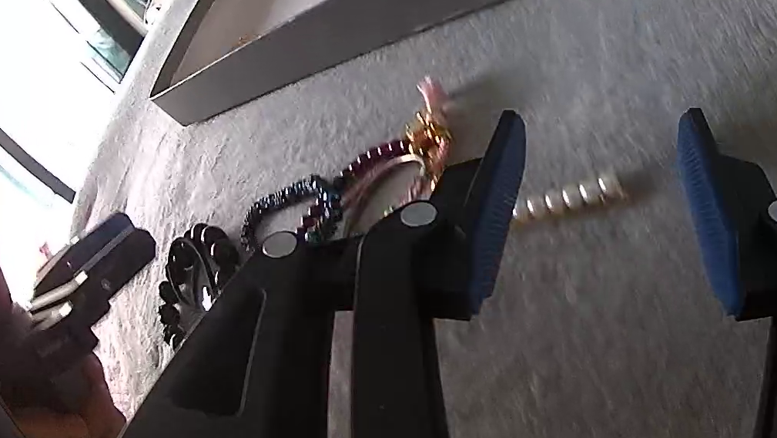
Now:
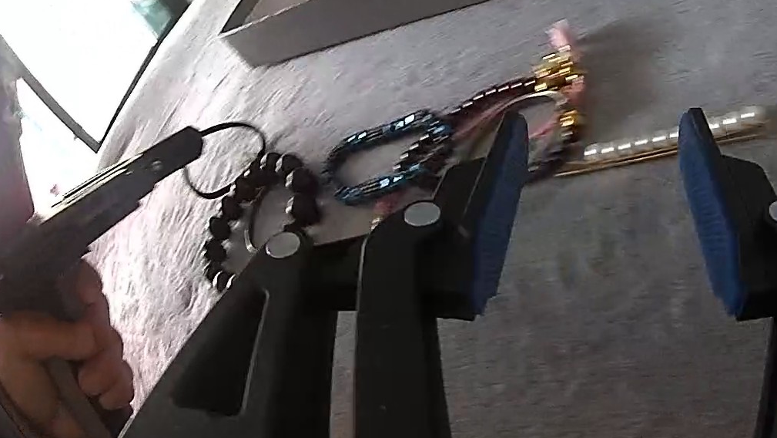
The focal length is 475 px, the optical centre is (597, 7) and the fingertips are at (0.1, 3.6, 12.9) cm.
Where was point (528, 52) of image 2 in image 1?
[403, 110]
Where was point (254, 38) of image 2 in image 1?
[180, 98]
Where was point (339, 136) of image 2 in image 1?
[253, 200]
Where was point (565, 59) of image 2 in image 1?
[429, 120]
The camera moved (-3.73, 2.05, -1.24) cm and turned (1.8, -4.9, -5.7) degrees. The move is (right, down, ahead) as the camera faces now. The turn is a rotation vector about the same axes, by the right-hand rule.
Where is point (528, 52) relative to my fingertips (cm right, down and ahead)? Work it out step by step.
Match in image 1: (403, 110)
Lens distortion: too large to triangulate
Depth by eye ~ 19.4 cm
Right of the camera = (x - centre x) * depth / focal length = (528 - 597) * 19.4 / 475 = -2.8 cm
Down from the camera = (y - centre y) * depth / focal length = (52 - 7) * 19.4 / 475 = 1.8 cm
Offset = (right, down, depth) - fingertips = (-2.8, 1.8, 19.4) - (0.1, 3.6, 12.9) = (-2.9, -1.8, 6.5) cm
If I closed now, would that point be between the fingertips? no
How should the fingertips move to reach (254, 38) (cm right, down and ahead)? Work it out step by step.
Match in image 1: (180, 98)
Lens distortion: too large to triangulate
Depth by eye ~ 24.7 cm
Right of the camera ~ -22.2 cm
Down from the camera ~ 2.0 cm
Offset = (right, down, depth) - fingertips = (-22.2, 2.0, 24.7) - (0.1, 3.6, 12.9) = (-22.3, -1.6, 11.8) cm
If I closed now, would that point be between the fingertips? no
